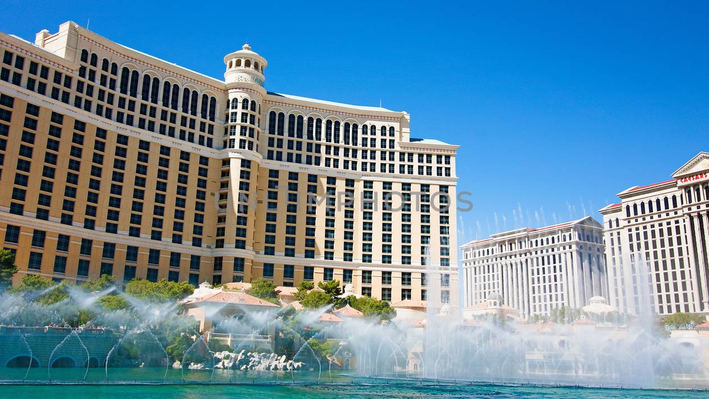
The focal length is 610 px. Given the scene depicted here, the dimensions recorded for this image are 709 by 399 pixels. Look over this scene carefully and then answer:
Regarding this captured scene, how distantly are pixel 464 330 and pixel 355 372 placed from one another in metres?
13.3

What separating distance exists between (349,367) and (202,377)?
92.7 feet

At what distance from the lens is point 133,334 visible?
211 ft

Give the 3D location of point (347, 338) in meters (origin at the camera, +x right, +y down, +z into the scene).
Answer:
(-0.93, 17.94, 79.33)

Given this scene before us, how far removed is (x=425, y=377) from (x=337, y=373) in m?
10.8

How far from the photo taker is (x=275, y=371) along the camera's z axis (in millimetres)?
65479

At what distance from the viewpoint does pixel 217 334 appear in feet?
224

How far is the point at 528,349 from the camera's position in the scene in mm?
77254

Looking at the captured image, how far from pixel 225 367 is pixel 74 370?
1575 centimetres

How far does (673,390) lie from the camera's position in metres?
50.5

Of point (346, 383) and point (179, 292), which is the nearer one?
point (346, 383)

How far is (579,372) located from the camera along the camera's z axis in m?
70.5

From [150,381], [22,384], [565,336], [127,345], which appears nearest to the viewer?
[22,384]

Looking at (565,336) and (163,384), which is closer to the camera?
(163,384)

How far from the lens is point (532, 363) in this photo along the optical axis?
76.4 m

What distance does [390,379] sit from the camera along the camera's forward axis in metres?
56.5

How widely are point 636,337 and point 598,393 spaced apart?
86.0 feet

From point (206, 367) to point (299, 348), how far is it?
12.8 metres

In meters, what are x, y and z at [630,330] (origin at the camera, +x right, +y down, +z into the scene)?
(31.99, 15.23, 71.78)

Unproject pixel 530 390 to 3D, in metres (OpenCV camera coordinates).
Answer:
(13.63, 14.81, 47.91)

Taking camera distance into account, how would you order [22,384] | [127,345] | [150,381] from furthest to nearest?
[127,345] → [150,381] → [22,384]

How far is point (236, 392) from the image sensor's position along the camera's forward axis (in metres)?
40.8

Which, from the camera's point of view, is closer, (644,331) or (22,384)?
(22,384)
